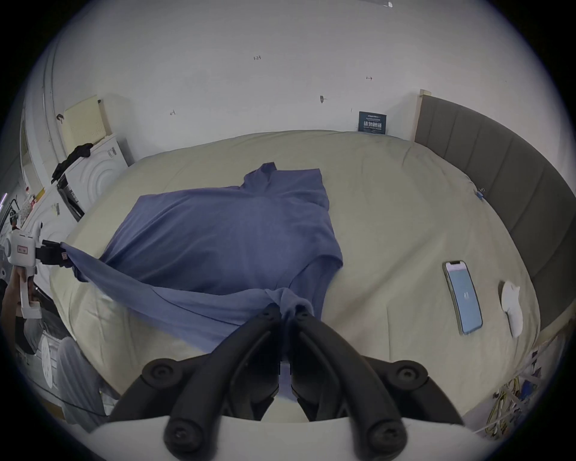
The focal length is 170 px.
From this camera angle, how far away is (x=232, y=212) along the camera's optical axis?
35.3cm

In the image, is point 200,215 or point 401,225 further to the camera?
point 200,215

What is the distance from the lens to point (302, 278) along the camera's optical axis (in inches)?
9.69

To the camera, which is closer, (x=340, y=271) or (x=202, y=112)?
(x=340, y=271)

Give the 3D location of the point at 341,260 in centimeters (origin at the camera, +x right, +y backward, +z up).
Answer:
(8.4, -25.8, -4.6)

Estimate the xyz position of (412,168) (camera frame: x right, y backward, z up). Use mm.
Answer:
(430, -461, 214)

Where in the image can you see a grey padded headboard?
(499, 173)

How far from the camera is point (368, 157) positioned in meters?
0.525

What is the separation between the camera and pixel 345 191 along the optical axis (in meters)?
0.391

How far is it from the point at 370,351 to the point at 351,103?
3.555ft

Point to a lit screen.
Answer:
[463,296]

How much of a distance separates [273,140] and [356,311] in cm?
75.0

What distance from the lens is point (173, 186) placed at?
49.8cm

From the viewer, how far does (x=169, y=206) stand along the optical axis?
394 millimetres

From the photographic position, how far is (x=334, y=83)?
68.1 cm

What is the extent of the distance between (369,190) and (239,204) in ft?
1.039

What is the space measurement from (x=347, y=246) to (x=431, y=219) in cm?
23.5

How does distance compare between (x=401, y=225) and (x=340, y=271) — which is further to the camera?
(x=401, y=225)

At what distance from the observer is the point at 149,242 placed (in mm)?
312
